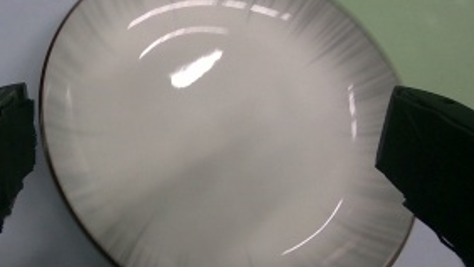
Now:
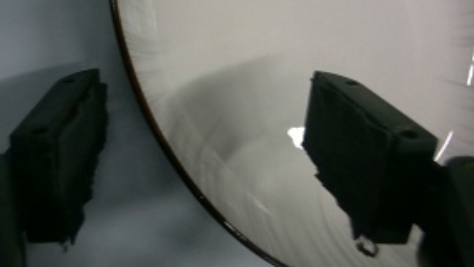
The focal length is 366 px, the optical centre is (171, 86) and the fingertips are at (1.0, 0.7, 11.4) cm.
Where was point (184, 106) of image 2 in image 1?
[117, 215]
